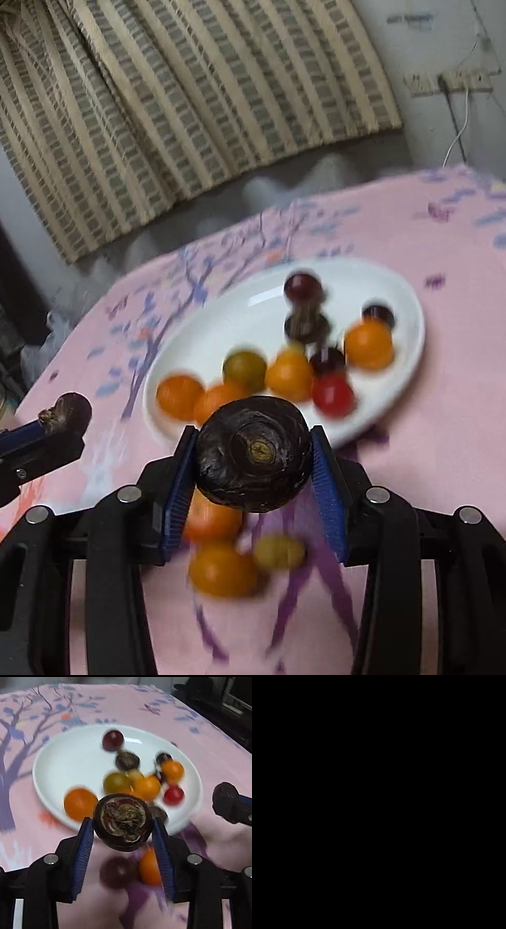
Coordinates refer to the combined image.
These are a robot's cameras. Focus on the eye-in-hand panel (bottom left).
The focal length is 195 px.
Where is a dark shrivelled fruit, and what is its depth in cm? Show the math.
Position in the image: (123, 822)
Edge pixels: (114, 849), (131, 795)
Size in pixels = √((131 − 114)² + (849 − 795)²) = 57 px
Real size ≈ 3.5 cm
Distance from the camera = focal length × real size / size in pixels = 195 × 3.5 / 57 = 12.0 cm
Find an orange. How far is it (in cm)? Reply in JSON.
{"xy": [149, 870], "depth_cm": 17.6}
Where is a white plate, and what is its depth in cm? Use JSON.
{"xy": [68, 760], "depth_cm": 31.7}
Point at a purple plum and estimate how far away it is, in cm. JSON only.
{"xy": [116, 872], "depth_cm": 16.7}
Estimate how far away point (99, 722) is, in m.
0.445
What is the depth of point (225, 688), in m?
1.351
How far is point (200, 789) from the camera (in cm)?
27.3
